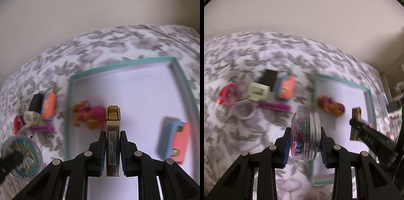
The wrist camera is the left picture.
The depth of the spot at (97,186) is 5.5 inches.
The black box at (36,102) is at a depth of 9.6 inches.
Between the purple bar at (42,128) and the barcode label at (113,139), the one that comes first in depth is the barcode label.
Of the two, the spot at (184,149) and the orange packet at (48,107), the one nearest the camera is the spot at (184,149).
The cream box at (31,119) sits 9.2 inches from the camera.
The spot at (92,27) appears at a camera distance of 13.1 inches.
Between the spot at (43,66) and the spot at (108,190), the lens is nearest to the spot at (108,190).
